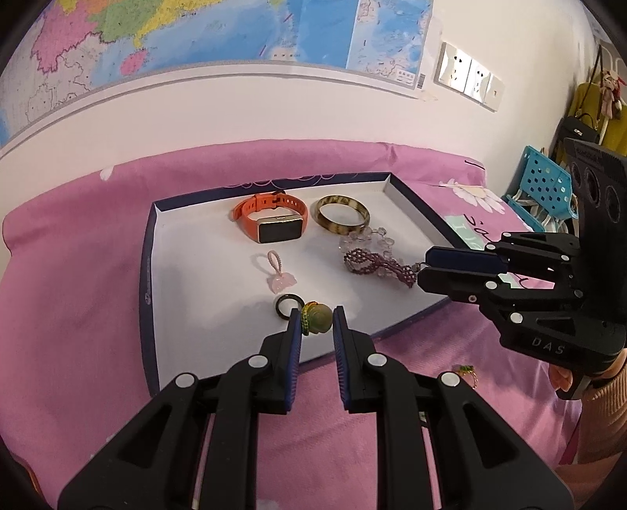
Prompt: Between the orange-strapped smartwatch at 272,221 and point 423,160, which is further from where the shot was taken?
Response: Point 423,160, I'd say.

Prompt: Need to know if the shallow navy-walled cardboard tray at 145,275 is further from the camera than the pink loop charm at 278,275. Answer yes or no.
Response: No

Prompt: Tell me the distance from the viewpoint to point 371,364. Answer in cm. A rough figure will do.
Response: Approximately 8 cm.

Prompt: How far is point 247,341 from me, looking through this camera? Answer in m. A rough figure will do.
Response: I'd say 0.16 m.

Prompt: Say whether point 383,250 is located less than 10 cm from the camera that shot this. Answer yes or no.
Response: No

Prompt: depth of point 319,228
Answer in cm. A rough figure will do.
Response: The depth is 25 cm.

